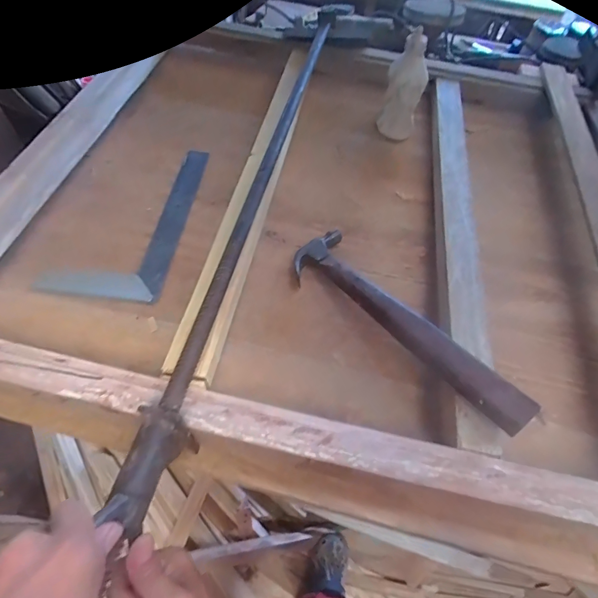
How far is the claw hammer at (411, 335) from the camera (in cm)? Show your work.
Edge pixels: (305, 245), (519, 431)
Physical size parallel to the image plane ≈ 32.5 cm
Size in pixels = √((519 - 305)² + (431 - 245)²) = 284 px
Focal length ≈ 380 px
Depth = focal length · physical size / size in pixels = 380 · 32.5 / 284 = 43.5 cm
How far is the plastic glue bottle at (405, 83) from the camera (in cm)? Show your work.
Edge pixels: (423, 27), (387, 138)
Physical size parallel to the image plane ≈ 19.8 cm
Size in pixels = √((423 - 387)² + (138 - 27)²) = 117 px
Depth = focal length · physical size / size in pixels = 380 · 19.8 / 117 = 64.3 cm
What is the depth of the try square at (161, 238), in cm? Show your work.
Edge pixels: (43, 291), (208, 153)
Physical size parallel to the image plane ≈ 31.9 cm
Size in pixels = √((208 - 43)² + (291 - 153)²) = 215 px
Depth = focal length · physical size / size in pixels = 380 · 31.9 / 215 = 56.4 cm
